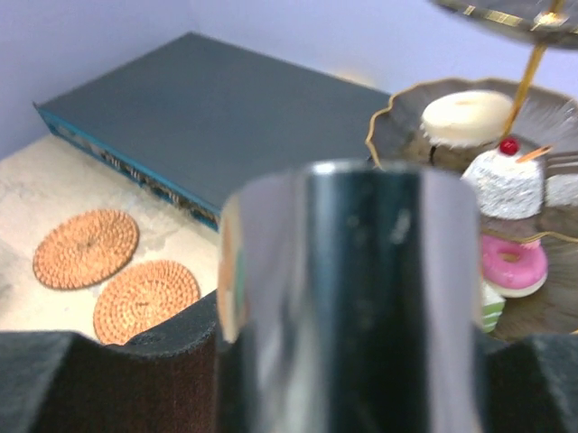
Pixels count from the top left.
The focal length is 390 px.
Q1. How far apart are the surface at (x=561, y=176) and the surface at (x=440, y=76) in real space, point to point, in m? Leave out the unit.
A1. 0.339

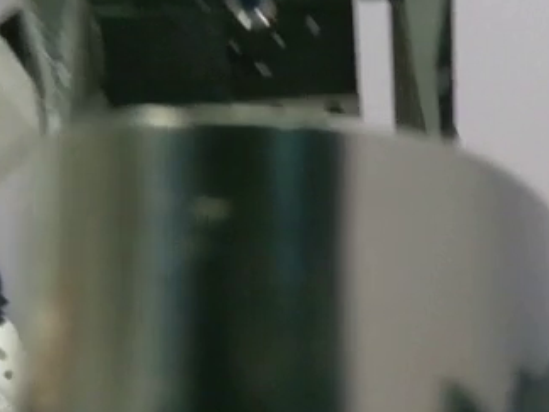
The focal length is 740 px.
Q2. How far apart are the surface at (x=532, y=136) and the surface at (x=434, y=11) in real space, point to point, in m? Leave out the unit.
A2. 0.495

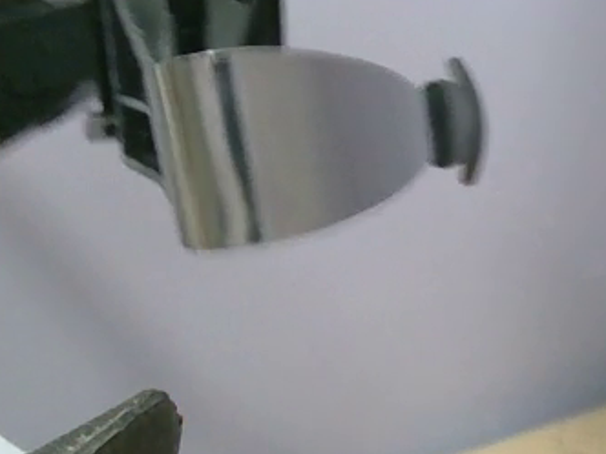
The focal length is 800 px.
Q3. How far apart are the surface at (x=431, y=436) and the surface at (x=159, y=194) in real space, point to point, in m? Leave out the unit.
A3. 0.365

